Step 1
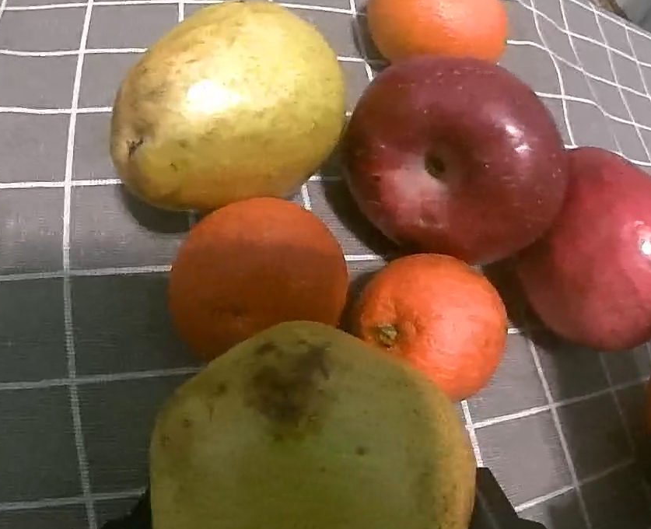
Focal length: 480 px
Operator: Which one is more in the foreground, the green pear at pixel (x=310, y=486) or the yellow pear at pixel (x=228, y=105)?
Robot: the green pear
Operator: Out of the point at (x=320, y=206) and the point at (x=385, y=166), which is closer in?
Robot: the point at (x=385, y=166)
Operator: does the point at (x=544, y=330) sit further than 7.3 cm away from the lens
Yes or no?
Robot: yes
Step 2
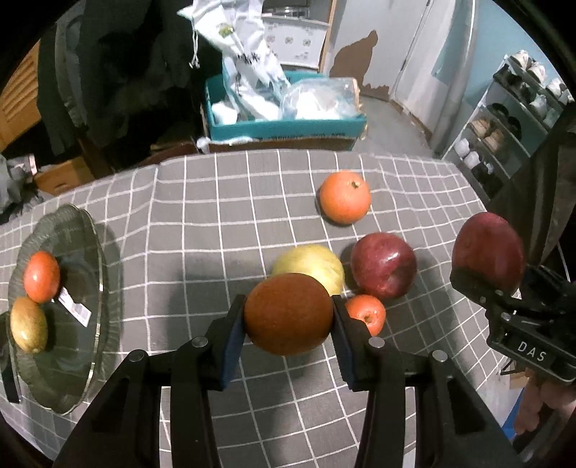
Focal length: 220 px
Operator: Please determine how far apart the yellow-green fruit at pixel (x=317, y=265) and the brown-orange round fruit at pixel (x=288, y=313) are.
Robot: 8.8 cm
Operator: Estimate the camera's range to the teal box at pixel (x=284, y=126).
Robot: 39.2 cm
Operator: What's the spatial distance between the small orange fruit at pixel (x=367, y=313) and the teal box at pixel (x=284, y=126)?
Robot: 36.7 cm
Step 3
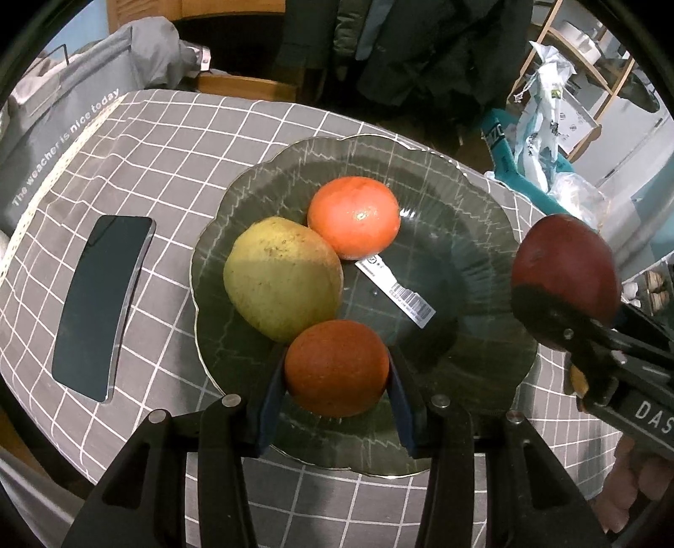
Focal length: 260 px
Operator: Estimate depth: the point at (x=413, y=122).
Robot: 68.6 cm
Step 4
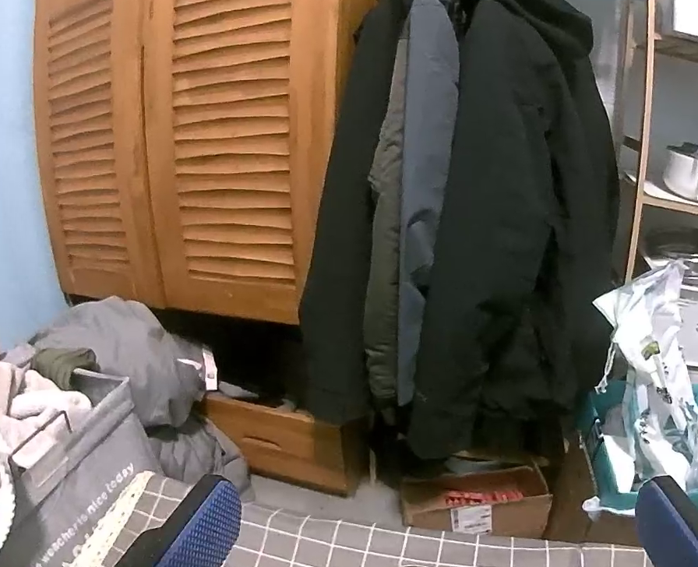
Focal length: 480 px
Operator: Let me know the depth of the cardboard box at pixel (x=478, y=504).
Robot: 77.2 cm
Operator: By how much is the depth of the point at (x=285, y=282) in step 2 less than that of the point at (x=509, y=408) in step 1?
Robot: 5.7 cm
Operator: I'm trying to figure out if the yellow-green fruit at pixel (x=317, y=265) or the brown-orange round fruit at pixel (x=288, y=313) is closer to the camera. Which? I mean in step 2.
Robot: the brown-orange round fruit
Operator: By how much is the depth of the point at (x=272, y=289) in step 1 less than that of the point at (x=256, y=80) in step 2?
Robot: 26.5 cm
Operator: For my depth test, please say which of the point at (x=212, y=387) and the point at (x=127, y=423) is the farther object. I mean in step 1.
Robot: the point at (x=127, y=423)
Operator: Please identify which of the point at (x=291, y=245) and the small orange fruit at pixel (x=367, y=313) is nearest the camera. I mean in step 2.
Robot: the small orange fruit at pixel (x=367, y=313)
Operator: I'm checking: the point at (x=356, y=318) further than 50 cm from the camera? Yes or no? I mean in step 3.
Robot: no
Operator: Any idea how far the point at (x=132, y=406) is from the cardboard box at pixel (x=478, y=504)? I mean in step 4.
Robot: 60.6 cm
